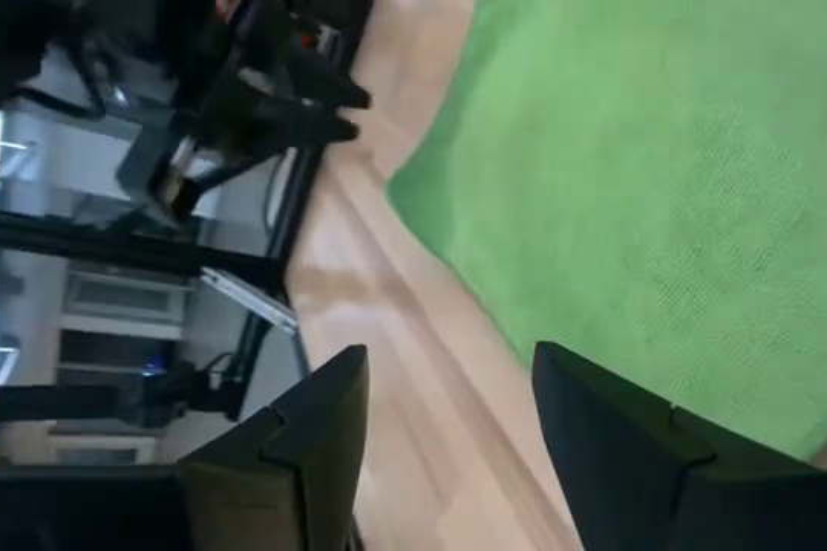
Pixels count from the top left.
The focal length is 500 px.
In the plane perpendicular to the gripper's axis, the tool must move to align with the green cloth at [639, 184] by 9.5 centimetres to the right and 1.8 centimetres up.
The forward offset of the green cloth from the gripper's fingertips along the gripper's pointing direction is 12.5 centimetres.
